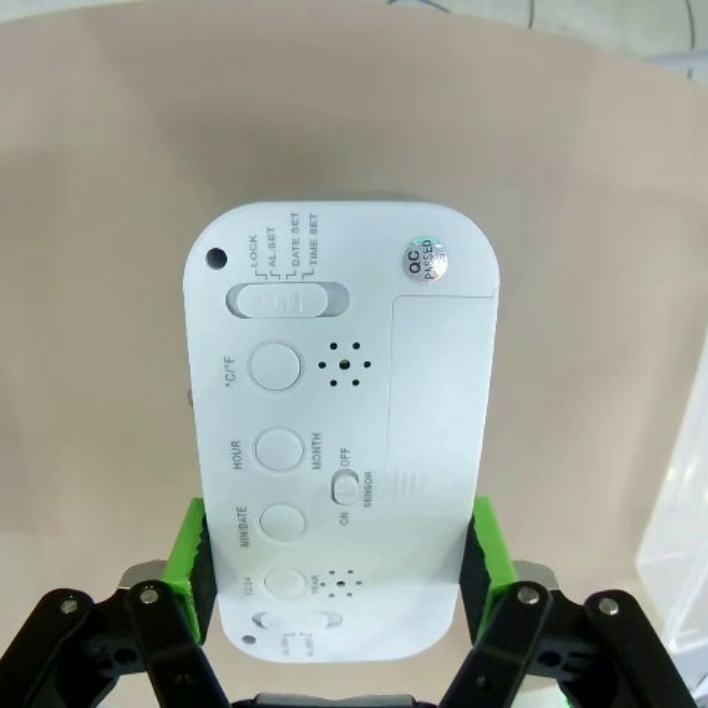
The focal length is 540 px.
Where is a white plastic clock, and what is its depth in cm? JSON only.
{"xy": [342, 316], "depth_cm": 10.5}
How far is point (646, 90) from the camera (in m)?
0.27
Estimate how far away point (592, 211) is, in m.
0.30
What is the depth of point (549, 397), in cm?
34.5
